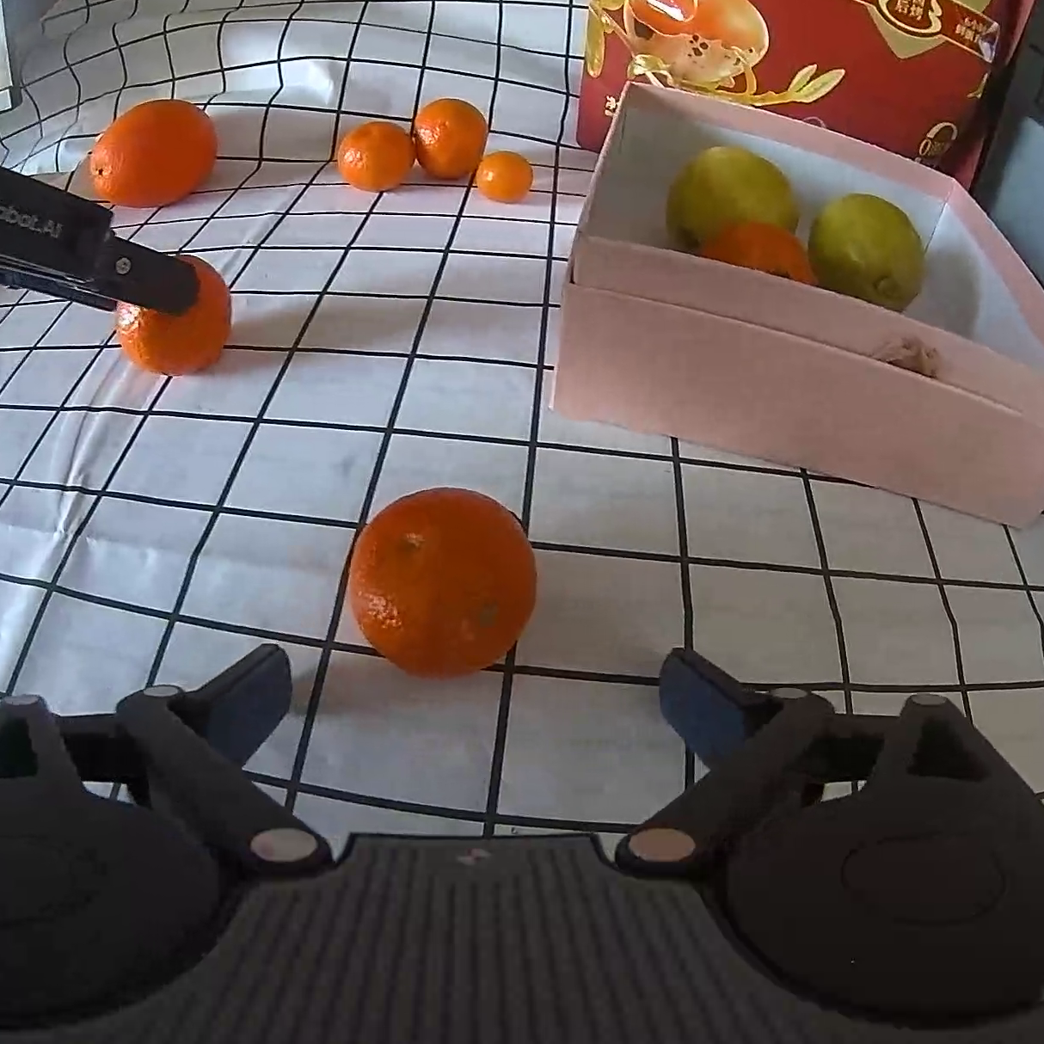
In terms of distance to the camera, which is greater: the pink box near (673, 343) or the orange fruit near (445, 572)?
pink box
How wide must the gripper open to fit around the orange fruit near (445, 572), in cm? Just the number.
4.2
